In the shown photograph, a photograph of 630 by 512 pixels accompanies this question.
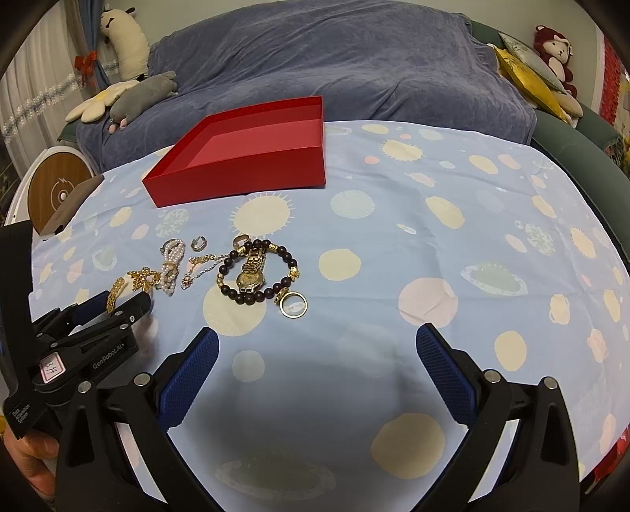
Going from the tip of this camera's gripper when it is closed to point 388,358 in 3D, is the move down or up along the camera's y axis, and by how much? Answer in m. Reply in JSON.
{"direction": "down", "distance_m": 0.032}

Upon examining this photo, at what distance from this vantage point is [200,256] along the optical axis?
21.9 centimetres

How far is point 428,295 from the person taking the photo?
0.172 metres

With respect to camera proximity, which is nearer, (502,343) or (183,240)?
(502,343)

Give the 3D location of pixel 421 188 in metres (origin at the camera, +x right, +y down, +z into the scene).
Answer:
(0.124, -0.078, 0.257)

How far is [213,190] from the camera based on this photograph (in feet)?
0.881

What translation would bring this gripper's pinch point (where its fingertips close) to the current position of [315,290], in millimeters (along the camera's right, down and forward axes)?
(-1, -10, 57)

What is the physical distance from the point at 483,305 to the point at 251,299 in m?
0.187

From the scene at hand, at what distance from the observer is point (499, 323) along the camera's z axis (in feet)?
0.482

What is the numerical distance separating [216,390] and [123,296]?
0.153 meters

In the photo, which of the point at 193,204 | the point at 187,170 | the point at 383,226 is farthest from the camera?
the point at 193,204

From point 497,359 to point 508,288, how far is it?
71 mm

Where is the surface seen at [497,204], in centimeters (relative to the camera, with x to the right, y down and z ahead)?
(22.6, -6.4, 23.5)

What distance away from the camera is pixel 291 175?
0.255 meters

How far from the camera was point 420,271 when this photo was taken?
0.187 m

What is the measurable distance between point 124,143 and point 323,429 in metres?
1.285

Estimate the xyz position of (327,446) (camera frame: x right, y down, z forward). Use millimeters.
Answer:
(8, 114, 113)

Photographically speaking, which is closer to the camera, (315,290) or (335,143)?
(315,290)

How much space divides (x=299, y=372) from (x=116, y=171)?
0.623 metres

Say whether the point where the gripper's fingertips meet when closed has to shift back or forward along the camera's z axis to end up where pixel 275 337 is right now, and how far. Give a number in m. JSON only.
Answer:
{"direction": "forward", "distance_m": 0.035}

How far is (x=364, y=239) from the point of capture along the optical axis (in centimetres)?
21.5

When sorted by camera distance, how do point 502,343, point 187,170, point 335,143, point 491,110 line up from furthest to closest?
point 491,110, point 335,143, point 187,170, point 502,343

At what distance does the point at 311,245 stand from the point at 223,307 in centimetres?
9.3

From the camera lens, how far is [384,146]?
332mm

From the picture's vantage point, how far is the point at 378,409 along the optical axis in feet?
0.411

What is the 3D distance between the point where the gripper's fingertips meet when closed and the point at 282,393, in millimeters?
57

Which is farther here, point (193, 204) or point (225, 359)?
point (193, 204)
